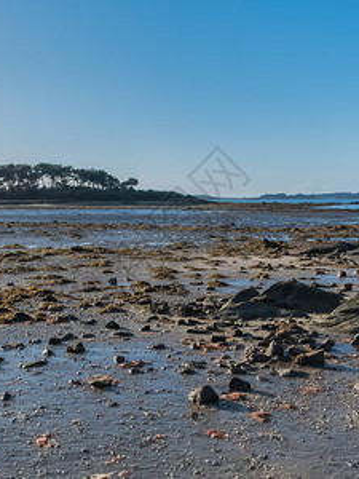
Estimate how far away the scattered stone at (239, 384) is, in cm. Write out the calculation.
Edge pixels: (227, 384), (251, 385)
Actual size ≈ 34.6 cm
Apparent size = √((251 - 227)² + (385 - 384)²) = 24 px
Focal length ≈ 530 px
Depth = focal length × actual size / apparent size = 530 × 34.6 / 24 = 764.1 cm
